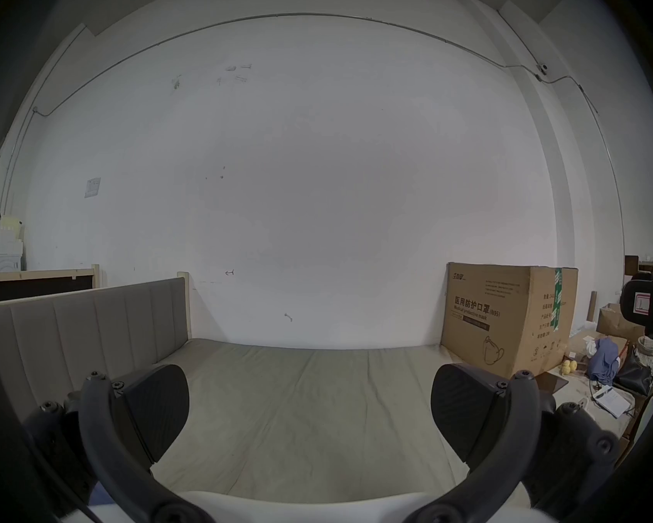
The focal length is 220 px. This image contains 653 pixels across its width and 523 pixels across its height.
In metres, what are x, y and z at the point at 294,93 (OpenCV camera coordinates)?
(-0.183, -1.070, 1.114)

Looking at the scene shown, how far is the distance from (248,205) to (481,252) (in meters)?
1.46

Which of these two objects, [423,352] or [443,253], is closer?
[423,352]

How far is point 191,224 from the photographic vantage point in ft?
3.57

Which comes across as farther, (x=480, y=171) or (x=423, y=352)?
(x=480, y=171)

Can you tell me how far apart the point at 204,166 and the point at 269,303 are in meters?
0.90

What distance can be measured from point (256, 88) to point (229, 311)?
142.8 centimetres

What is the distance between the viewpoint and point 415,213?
117.3cm

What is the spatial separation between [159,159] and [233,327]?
1206mm

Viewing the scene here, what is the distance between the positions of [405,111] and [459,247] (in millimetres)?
936

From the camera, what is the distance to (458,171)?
1.19 m

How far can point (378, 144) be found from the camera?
1.15 m

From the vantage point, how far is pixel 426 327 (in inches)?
46.96

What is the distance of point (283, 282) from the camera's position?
44.56 inches

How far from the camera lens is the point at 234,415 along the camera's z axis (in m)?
0.51

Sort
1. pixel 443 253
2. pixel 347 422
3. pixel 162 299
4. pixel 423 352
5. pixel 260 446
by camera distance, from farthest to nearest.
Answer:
pixel 443 253
pixel 423 352
pixel 162 299
pixel 347 422
pixel 260 446

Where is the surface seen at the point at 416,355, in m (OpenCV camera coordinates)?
(0.481, 0.493, 1.028)

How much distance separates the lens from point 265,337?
3.695 ft

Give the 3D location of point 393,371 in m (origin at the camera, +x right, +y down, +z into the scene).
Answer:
(0.303, 0.486, 0.872)

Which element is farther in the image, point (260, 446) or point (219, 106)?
point (219, 106)

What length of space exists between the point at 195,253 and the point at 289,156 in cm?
76.7

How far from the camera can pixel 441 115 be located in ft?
3.85

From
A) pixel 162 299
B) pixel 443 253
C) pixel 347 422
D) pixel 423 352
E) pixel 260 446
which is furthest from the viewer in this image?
pixel 443 253
